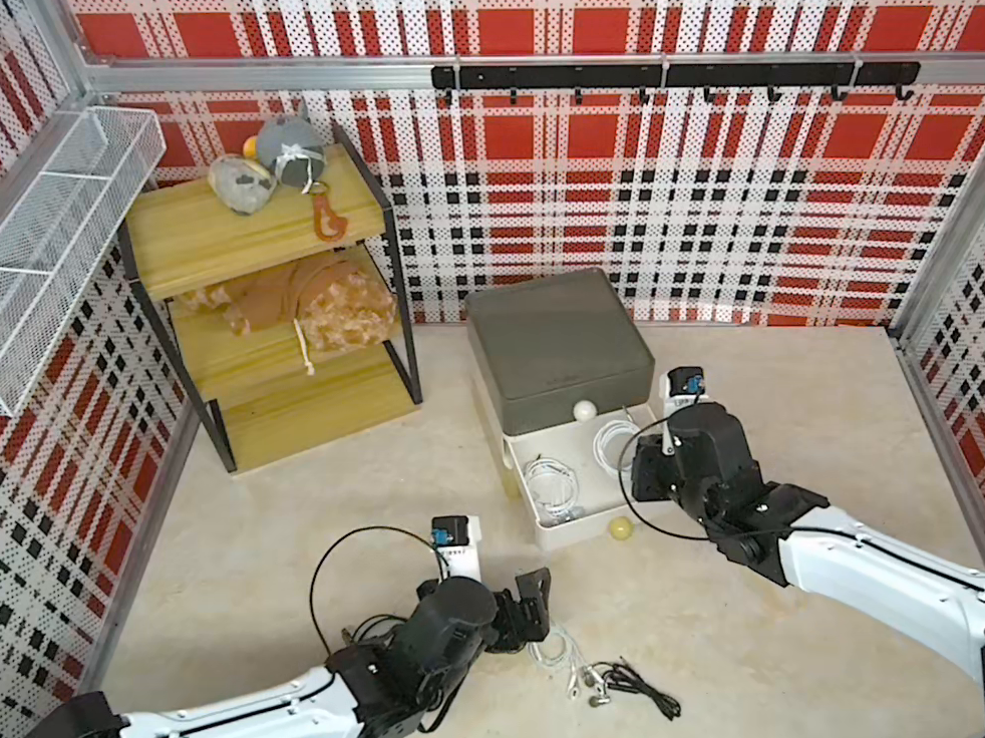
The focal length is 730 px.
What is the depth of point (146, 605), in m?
0.947
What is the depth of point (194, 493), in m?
1.062
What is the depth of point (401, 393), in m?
1.152
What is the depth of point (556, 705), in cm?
85.6
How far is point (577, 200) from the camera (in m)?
1.106
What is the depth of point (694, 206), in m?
1.114
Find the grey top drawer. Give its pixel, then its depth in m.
(554, 347), 0.923 m
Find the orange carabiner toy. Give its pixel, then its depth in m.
(329, 226), 0.871 m
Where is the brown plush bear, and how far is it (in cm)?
(339, 301), 90.1 cm
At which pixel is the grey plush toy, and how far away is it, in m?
(292, 146), 0.876 m
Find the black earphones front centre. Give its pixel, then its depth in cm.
(618, 677), 86.8 cm
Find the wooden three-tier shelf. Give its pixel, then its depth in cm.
(287, 312), 92.3 cm
